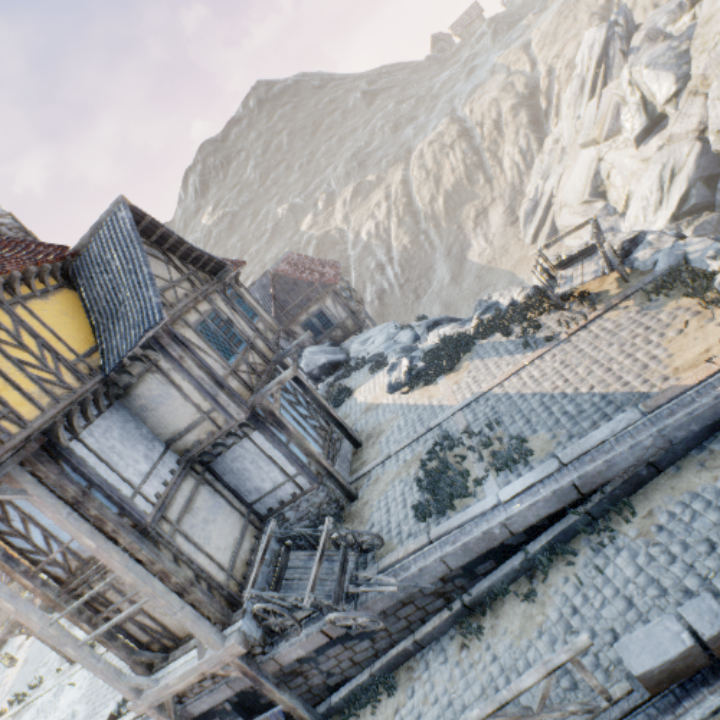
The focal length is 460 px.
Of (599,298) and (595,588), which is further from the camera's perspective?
(599,298)

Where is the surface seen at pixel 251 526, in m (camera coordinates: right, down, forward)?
(-3.07, 4.65, 12.68)

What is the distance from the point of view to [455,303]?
45.2 metres

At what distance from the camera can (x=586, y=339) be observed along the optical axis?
1174 centimetres

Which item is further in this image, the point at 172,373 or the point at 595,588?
the point at 172,373

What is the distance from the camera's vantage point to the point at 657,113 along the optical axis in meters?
30.1

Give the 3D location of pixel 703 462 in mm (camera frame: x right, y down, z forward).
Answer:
(5727, 1729, 8111)

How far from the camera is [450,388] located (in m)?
14.4

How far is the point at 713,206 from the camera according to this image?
26.4 m

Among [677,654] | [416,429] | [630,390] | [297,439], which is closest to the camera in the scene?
[677,654]

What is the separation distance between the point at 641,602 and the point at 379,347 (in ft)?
47.9

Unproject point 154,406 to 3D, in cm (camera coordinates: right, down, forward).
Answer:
(-523, 119, 1137)

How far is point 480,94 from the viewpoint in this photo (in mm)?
61137

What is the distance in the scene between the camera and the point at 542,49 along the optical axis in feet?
184

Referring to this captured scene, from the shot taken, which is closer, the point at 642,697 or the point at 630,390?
the point at 642,697

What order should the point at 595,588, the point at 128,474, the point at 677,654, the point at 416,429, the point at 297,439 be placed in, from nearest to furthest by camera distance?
1. the point at 677,654
2. the point at 595,588
3. the point at 128,474
4. the point at 297,439
5. the point at 416,429

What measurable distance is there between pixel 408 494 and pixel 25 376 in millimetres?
8849

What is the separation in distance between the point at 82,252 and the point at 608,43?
4015cm

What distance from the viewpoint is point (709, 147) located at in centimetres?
2669

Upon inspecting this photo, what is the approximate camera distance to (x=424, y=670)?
9.72 m

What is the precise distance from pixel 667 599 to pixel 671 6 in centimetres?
3852

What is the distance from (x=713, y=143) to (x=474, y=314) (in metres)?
19.6

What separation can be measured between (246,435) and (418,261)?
142ft
